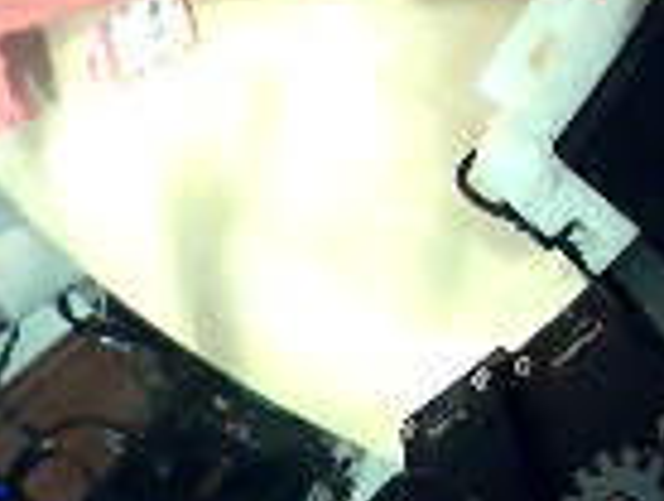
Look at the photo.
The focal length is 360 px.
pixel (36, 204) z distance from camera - 0.306 metres
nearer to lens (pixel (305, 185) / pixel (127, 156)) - Pixel (305, 185)
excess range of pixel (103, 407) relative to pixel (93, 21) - 1.172 metres
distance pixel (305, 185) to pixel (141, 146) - 0.109 metres
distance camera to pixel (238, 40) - 0.136 metres
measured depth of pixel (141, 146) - 0.194 metres
